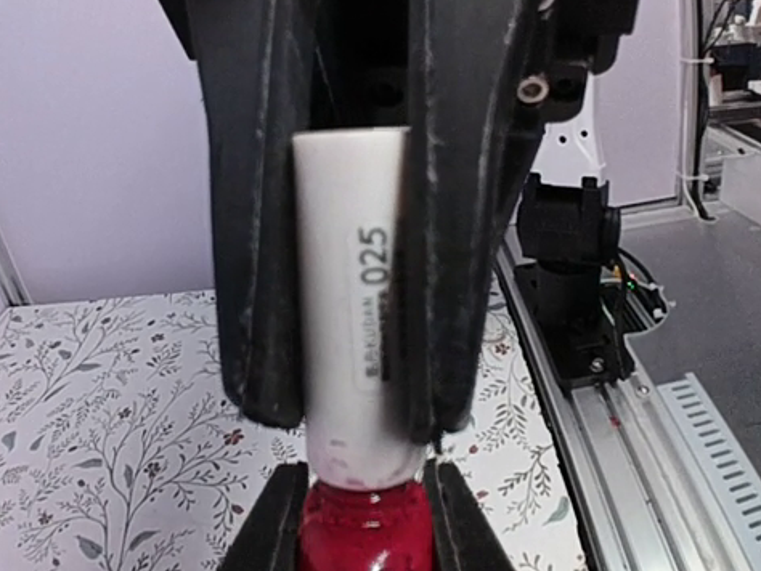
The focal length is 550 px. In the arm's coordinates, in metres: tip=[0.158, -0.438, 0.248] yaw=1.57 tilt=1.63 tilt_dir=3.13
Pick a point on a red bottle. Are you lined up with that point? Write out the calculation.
Red bottle: at (363, 550)
Where the gripper would land if lowered vertically: (364, 485)
Gap right in the picture ≈ 0.002 m
Gap up in the picture ≈ -0.027 m
Picture right, in the arm's axes = (cos(yaw), sin(yaw)) = (cos(1.57), sin(1.57)) = (0.001, 1.000)
Picture up, in the arm's axes = (-sin(yaw), cos(yaw)) = (-1.000, 0.001)
Move = gap right * picture right + gap up * picture up = 0.002 * (0.001, 1.000) + (-0.027) * (-1.000, 0.001) = (0.027, 0.002) m
Target = tip + move = (0.158, -0.438) + (0.027, 0.002) = (0.185, -0.436) m
Distance to move = sqrt(0.027^2 + 0.002^2) = 0.027 m
Lined up (within 0.02 m)? 0.027 >= 0.02, so no
